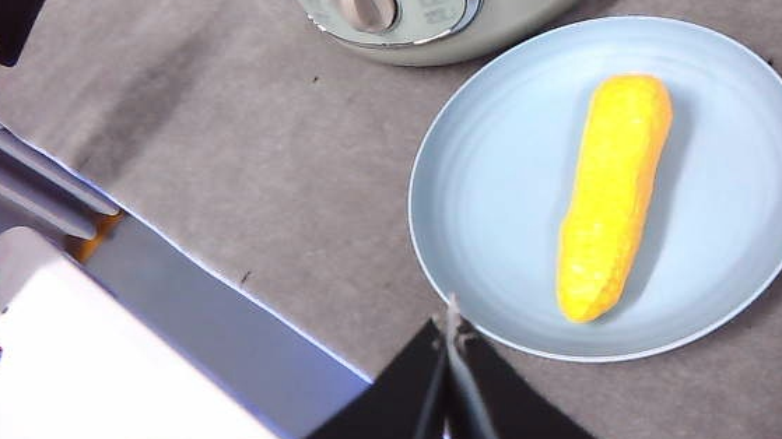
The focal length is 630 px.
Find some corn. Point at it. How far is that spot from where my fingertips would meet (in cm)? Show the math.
Where the fingertips would meet: at (448, 332), depth ≈ 13.4 cm
Corn: at (628, 120), depth ≈ 30.5 cm
Ahead = object depth − fingertip depth = 30.5 − 13.4 = 17.1 cm
Right of the fingertips ≈ 8.7 cm
Down from the fingertips ≈ -6.9 cm
Distance = √(ahead² + right² + down²) = √(17.1² + 8.7² + (-6.9)²) = 20.4 cm
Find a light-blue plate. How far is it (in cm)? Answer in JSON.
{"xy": [498, 153], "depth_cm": 36.9}
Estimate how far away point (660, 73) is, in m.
0.35
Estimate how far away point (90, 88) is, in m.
0.56
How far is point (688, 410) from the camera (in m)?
0.27
